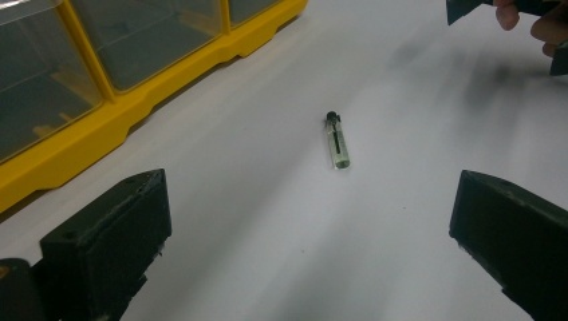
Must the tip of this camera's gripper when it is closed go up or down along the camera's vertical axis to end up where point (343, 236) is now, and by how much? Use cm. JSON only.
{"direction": "down", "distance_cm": 3.8}

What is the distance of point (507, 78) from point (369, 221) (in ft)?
0.792

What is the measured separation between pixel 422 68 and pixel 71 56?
295 millimetres

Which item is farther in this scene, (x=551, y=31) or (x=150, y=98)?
(x=551, y=31)

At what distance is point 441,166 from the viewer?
21.0 centimetres

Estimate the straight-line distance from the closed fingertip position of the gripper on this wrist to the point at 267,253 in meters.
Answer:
0.069

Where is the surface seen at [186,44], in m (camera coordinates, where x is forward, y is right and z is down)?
(0.232, -0.077, -0.092)

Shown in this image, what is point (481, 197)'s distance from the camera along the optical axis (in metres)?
0.072

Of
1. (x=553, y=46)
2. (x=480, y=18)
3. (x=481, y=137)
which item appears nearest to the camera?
(x=481, y=137)

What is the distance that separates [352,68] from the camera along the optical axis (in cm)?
28.7

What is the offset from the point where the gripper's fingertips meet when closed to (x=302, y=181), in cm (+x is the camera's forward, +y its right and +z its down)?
(8.1, 0.2, 0.8)

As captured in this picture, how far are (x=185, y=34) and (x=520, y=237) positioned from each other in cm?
23.8

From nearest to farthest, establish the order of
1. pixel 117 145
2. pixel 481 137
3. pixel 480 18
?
pixel 117 145, pixel 481 137, pixel 480 18

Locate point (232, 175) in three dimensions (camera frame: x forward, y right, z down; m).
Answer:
(0.194, -0.034, 0.011)

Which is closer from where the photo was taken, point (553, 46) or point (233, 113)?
point (233, 113)

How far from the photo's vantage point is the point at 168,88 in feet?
0.740

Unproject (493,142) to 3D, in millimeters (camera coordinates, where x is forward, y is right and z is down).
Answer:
(229, 168, -14)

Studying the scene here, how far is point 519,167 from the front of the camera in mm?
213

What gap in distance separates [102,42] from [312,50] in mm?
199

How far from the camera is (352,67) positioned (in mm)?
289

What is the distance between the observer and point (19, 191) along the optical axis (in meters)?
0.161

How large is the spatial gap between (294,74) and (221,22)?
79 millimetres

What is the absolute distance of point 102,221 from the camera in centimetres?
6.1

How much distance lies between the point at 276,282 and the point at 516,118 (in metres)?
0.251

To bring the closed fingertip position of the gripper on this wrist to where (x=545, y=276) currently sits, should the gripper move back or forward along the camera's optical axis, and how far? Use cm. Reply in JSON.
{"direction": "back", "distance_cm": 5.3}

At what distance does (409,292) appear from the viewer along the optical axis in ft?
0.496
